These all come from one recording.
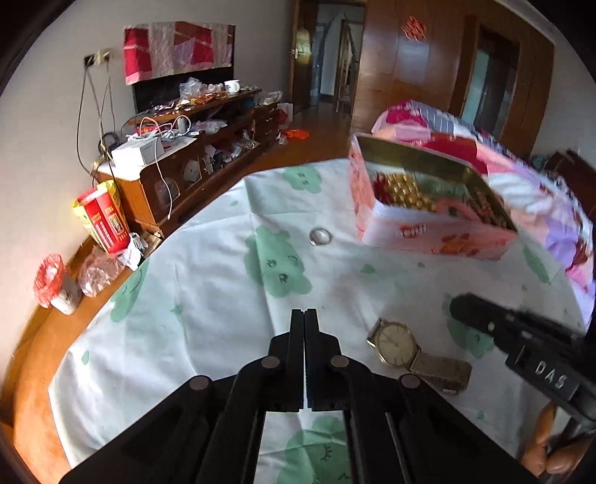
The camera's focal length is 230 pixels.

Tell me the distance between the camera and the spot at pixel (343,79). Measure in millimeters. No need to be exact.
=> 2961 mm
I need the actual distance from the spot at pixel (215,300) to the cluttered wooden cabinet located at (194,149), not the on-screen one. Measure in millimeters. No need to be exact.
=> 1095 mm
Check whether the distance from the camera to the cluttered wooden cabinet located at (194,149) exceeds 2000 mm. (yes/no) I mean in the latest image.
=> no
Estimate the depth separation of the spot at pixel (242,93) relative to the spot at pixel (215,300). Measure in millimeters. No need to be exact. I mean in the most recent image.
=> 973 mm
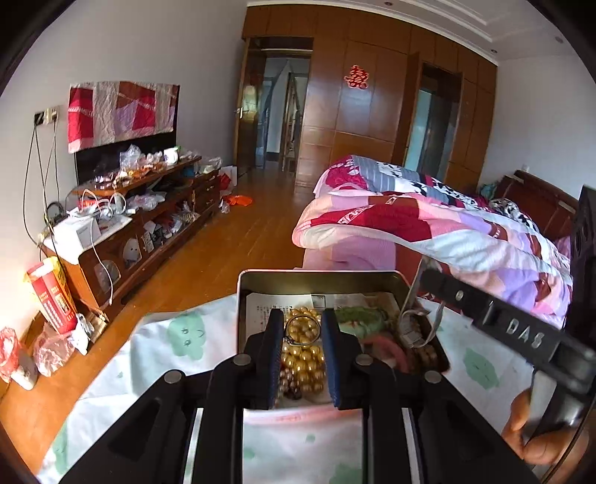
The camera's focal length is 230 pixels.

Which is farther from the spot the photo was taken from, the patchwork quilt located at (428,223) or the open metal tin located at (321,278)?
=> the patchwork quilt
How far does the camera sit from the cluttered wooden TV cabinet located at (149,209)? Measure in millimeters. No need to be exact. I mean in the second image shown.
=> 987 mm
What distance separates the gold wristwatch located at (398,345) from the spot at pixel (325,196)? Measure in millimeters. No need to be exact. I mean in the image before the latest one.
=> 166 mm
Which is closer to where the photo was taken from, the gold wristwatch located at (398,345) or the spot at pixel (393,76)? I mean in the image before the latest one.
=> the gold wristwatch located at (398,345)
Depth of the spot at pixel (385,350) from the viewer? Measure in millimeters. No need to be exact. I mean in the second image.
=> 225 mm
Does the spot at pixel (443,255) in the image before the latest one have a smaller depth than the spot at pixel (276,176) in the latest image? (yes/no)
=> yes
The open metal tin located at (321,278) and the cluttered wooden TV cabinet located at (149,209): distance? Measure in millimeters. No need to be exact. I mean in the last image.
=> 1121 mm
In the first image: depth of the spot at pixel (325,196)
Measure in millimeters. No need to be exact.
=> 235 mm
